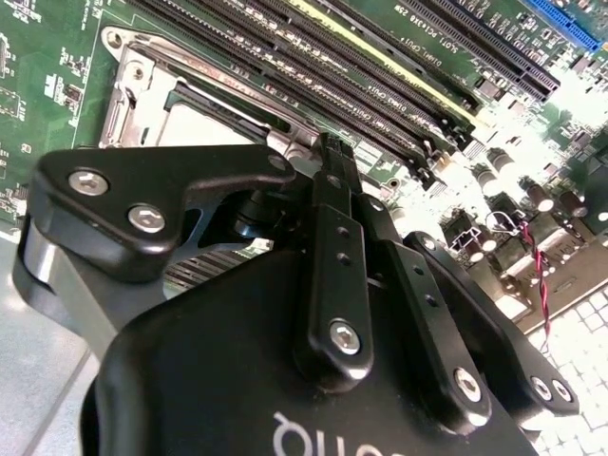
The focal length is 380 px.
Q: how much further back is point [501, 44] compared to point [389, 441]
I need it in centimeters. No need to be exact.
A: Looks like 6 centimetres.
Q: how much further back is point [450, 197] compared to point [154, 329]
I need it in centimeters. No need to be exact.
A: Looks like 11 centimetres.
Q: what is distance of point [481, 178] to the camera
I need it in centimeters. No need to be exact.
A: 17 centimetres, roughly.
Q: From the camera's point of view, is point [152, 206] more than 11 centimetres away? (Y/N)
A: N
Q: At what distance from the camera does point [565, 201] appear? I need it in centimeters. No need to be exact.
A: About 17 centimetres from the camera.
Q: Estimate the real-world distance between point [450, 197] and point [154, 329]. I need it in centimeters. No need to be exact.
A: Just about 15 centimetres.
